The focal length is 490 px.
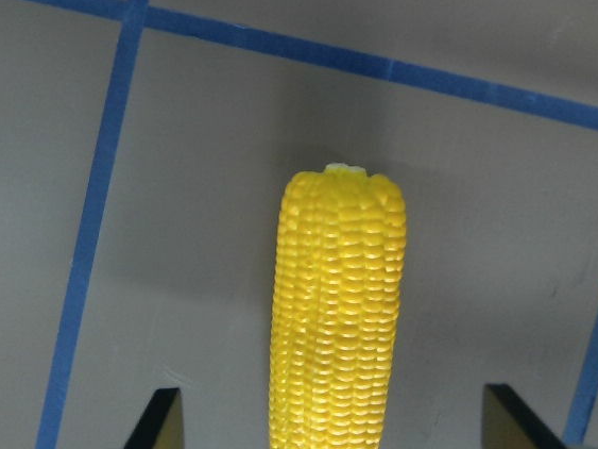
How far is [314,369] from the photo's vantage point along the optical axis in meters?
0.182

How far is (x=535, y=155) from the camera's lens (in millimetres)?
217

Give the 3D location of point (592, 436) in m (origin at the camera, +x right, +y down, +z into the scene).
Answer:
(0.133, 0.096, 0.226)

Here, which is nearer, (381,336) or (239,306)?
(381,336)

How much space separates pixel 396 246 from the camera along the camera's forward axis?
0.185m

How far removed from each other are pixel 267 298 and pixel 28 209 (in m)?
0.117

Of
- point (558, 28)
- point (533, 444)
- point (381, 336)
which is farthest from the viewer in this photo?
point (558, 28)

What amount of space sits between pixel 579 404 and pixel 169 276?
19.5 cm

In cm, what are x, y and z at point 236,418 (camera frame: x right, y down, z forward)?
(-2.9, 9.0, 22.9)

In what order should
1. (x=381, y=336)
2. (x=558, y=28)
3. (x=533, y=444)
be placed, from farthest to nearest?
1. (x=558, y=28)
2. (x=381, y=336)
3. (x=533, y=444)

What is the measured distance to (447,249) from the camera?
22.1cm

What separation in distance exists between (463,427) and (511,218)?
0.097 meters

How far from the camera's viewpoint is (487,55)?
214 millimetres

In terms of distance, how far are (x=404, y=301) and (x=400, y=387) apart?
0.040m

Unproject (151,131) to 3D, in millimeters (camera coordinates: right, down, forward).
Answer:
(-67, -42, 220)

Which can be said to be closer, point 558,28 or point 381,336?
point 381,336

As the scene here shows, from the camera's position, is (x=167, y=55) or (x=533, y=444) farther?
(x=167, y=55)

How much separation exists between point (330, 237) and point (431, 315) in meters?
0.076

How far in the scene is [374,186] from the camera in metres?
0.182

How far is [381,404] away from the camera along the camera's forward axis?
19.4cm

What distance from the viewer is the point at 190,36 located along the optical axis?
0.711ft

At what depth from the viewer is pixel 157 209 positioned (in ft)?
0.730

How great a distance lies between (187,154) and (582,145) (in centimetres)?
17.5
